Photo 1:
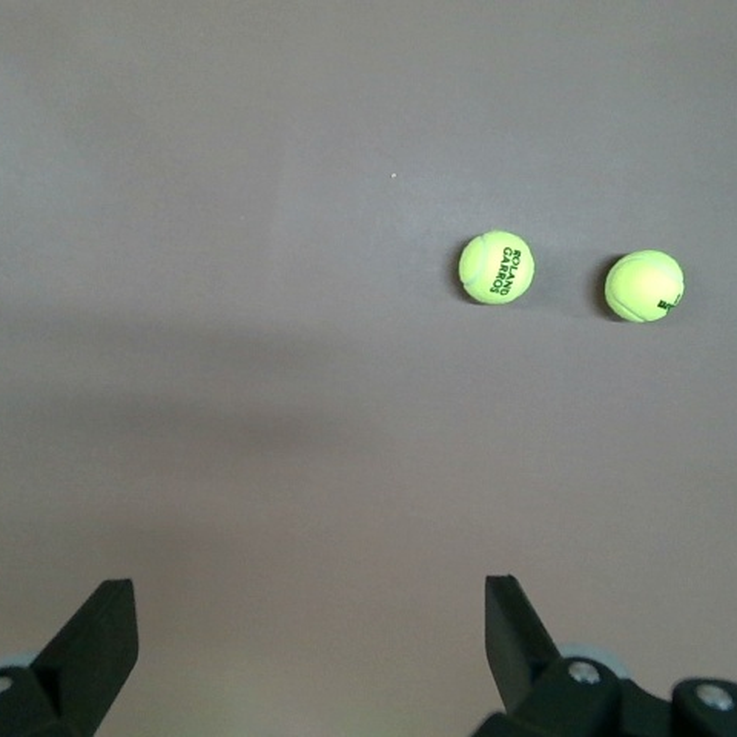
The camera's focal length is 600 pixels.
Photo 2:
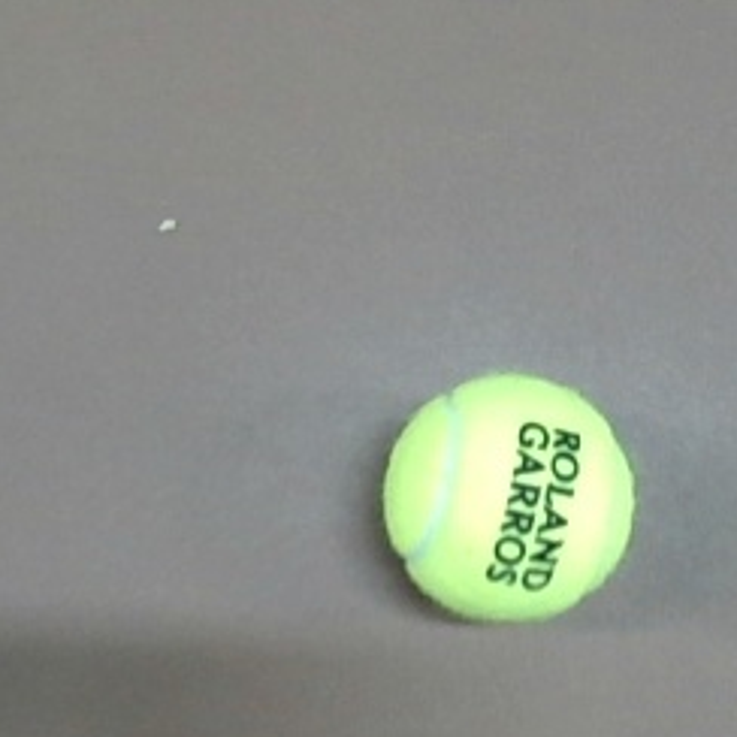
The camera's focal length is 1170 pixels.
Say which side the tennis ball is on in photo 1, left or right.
right
